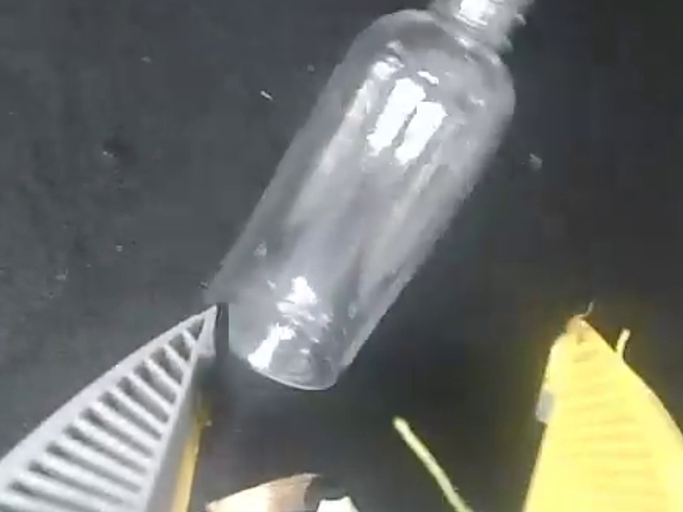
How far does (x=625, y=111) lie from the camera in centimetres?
20.8

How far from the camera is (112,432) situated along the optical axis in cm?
9.9

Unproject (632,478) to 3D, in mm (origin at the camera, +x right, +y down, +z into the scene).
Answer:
(37, 29, 96)

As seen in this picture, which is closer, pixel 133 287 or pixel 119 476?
pixel 119 476

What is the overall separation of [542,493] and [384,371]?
0.137 metres

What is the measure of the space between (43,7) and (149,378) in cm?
12.9

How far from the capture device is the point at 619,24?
0.658 feet

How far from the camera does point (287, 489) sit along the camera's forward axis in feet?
0.798

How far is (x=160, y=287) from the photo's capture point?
0.713ft

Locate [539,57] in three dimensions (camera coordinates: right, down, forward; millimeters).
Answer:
(55, -56, 202)

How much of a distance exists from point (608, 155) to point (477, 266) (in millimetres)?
50

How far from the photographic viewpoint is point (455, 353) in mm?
230

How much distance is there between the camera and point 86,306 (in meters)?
0.218

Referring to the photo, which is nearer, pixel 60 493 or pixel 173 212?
pixel 60 493

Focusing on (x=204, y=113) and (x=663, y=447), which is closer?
(x=663, y=447)

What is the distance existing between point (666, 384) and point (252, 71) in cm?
16.4

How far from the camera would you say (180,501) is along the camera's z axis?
0.106 m
